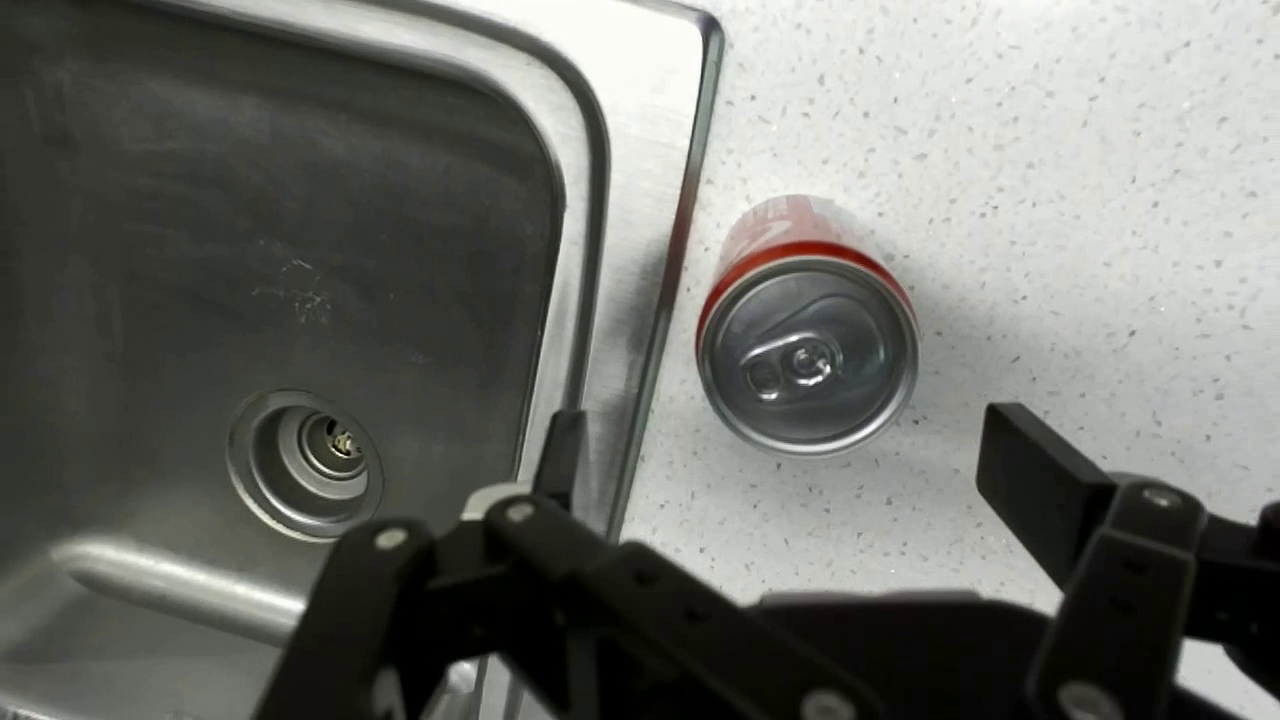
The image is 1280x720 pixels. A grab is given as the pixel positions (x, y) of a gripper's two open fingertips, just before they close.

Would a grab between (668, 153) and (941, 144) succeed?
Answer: No

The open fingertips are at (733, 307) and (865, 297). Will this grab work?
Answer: No

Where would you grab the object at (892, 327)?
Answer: [[667, 344], [941, 298]]

